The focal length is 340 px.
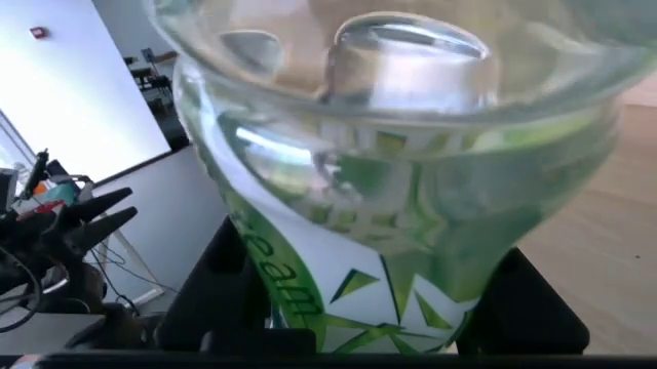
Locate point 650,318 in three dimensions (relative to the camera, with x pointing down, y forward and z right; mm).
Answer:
(94, 237, 230)

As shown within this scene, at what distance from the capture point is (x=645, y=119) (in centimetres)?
44.5

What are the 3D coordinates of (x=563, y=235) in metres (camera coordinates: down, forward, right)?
(0.047, 0.319, 0.227)

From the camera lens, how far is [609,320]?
24.2 cm

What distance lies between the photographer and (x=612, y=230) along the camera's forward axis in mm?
309

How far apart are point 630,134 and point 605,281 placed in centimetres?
27.0

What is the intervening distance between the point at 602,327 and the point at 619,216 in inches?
5.42

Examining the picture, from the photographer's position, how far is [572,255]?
11.67 inches

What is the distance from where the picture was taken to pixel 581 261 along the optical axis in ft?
0.948

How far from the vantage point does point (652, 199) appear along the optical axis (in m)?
0.328

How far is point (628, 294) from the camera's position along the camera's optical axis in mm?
255

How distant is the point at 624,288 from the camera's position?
259 millimetres

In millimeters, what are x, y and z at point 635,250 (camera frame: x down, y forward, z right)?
(55, 285, 265)

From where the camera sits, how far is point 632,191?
0.344 m
